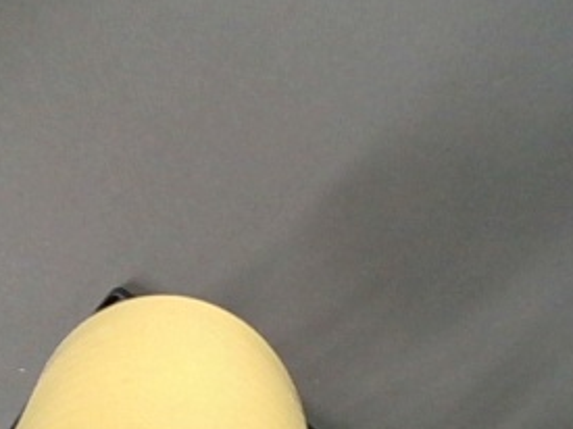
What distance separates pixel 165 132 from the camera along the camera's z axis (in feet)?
1.127

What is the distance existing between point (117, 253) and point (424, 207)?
13.3 cm

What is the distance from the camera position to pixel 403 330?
360mm

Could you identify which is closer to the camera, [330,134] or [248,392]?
[248,392]

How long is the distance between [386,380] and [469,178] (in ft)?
0.311

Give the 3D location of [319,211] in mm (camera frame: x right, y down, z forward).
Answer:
(14, -1, 352)

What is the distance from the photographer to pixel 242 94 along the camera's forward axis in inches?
13.61

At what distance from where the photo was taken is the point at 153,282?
1.139ft

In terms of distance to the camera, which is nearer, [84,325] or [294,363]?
[84,325]

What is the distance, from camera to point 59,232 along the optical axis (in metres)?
0.342

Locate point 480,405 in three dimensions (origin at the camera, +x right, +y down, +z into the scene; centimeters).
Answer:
(8.6, 8.5, 36.5)

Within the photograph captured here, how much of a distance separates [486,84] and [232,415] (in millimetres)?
254

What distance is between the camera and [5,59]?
335 millimetres

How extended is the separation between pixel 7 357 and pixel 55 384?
0.211 metres

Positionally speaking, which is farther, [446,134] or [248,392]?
[446,134]

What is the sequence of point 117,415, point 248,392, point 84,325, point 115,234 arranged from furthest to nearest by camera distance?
point 115,234
point 84,325
point 248,392
point 117,415

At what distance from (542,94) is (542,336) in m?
0.104

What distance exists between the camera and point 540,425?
0.369 metres

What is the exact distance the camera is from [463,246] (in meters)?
0.360

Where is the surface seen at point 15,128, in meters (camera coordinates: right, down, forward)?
(-0.116, -0.037, 0.337)

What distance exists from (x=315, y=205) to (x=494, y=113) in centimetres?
8.4

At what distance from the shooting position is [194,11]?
34.1 centimetres

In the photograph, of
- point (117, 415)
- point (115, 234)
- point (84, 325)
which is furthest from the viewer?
point (115, 234)
